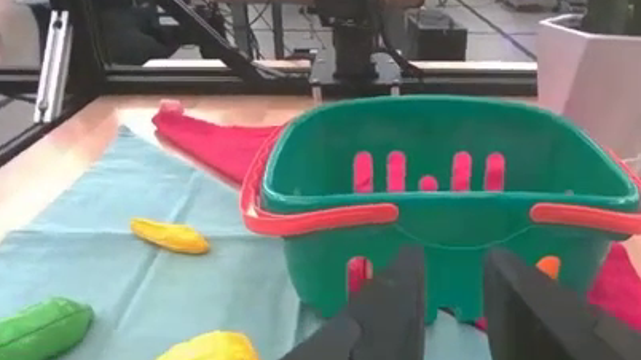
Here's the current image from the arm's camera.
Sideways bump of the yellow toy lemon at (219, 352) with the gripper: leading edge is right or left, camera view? left
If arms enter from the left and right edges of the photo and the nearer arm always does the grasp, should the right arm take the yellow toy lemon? no
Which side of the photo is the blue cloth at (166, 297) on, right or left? left
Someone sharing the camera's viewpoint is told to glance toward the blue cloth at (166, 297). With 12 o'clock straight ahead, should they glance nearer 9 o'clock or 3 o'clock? 9 o'clock
